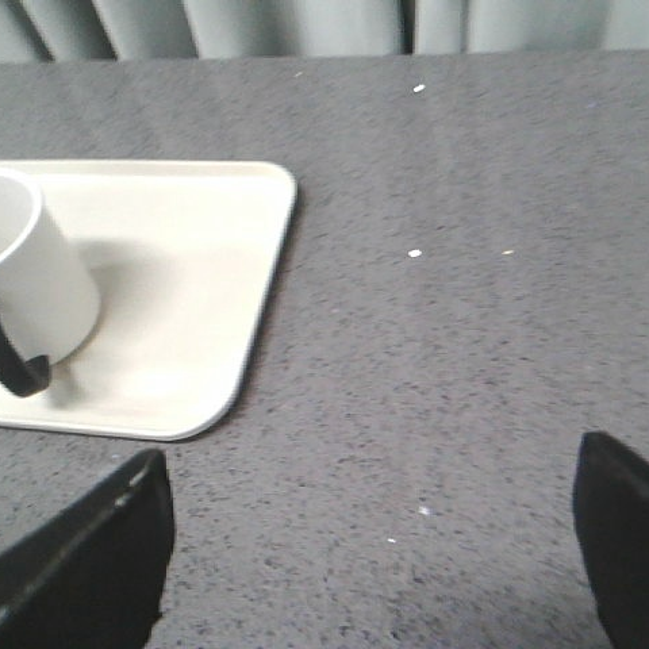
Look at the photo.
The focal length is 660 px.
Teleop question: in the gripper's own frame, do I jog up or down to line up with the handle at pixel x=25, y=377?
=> down
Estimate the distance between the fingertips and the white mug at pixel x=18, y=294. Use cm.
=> approx. 29 centimetres
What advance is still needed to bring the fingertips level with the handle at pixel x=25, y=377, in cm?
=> approx. 20 centimetres
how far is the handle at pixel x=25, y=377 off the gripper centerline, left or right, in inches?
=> 7 inches left
